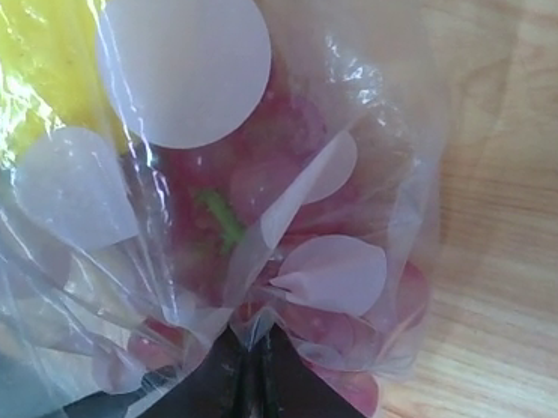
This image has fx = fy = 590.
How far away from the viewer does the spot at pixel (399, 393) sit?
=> 178 millimeters
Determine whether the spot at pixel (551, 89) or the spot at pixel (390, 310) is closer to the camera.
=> the spot at pixel (551, 89)
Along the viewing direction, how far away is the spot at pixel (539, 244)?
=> 138 millimeters
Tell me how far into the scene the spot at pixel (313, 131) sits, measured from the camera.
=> 144 millimeters
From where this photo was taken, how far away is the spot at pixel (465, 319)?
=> 156 millimeters
